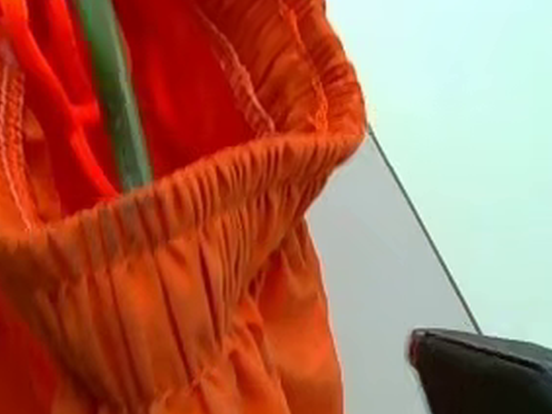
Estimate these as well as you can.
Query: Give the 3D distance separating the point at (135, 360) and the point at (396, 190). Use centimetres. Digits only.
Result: 29.7
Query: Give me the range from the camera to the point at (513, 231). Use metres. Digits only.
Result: 0.411
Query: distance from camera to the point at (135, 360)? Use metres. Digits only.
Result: 0.113
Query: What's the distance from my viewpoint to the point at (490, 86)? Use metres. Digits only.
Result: 0.478
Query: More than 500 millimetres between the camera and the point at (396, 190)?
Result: No
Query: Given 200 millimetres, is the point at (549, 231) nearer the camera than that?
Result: No
